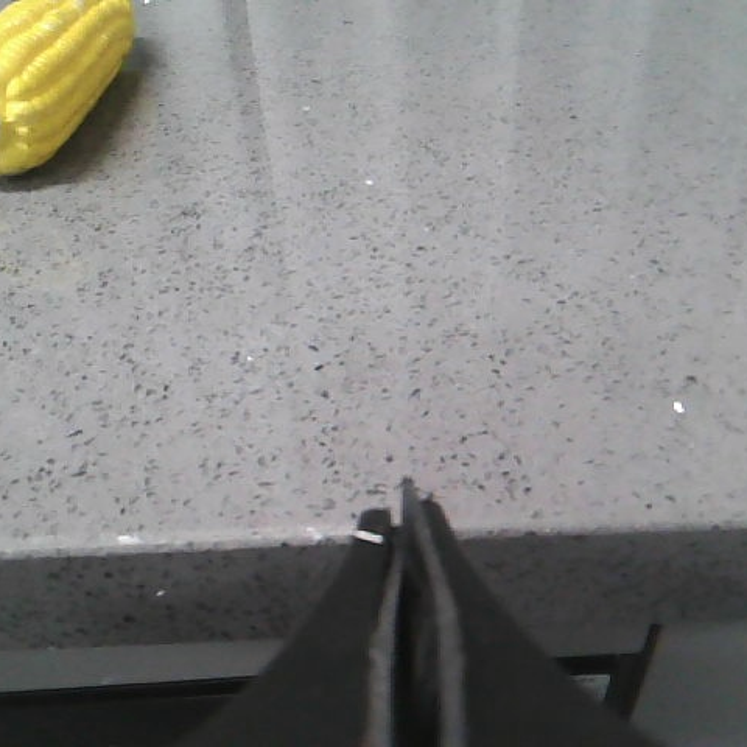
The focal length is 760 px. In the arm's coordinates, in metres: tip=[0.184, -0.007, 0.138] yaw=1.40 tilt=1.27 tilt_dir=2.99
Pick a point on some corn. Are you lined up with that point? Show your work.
Corn: pixel (30, 81)
Spot straight below the gripper: (422, 689)
Error right in the image: about -0.131 m
Error up in the image: about 0.206 m
Image right, in the arm's axes = (cos(yaw), sin(yaw)) = (cos(1.40), sin(1.40)) = (0.170, 0.985)
Image up, in the arm's axes = (-sin(yaw), cos(yaw)) = (-0.985, 0.170)
Move = error right * image right + error up * image up = -0.131 * (0.170, 0.985) + 0.206 * (-0.985, 0.170) = (-0.225, -0.094) m
Goal = tip + move = (0.184, -0.007) + (-0.225, -0.094) = (-0.041, -0.101) m
Distance to move = sqrt((-0.225)^2 + (-0.094)^2) = 0.244 m
Lined up (within 0.02 m)? 0.244 >= 0.02, so no
